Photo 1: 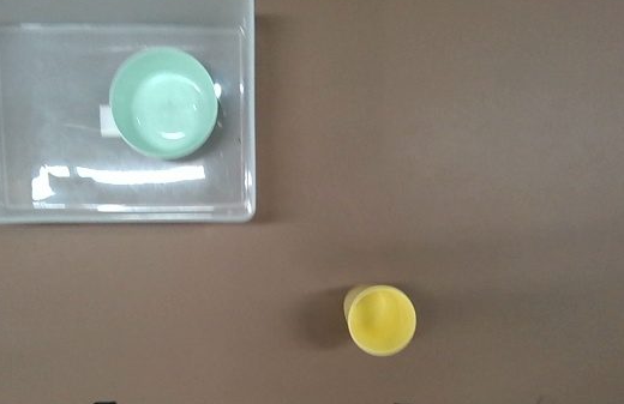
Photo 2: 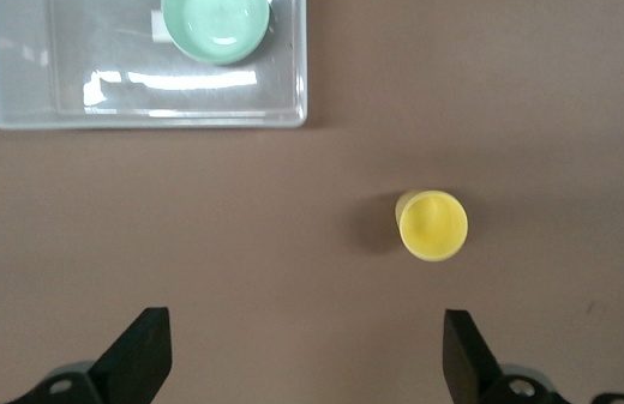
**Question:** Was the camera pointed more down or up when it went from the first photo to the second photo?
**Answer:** down

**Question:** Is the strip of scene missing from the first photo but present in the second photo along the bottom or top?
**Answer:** bottom

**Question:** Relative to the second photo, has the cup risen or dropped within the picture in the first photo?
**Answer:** dropped

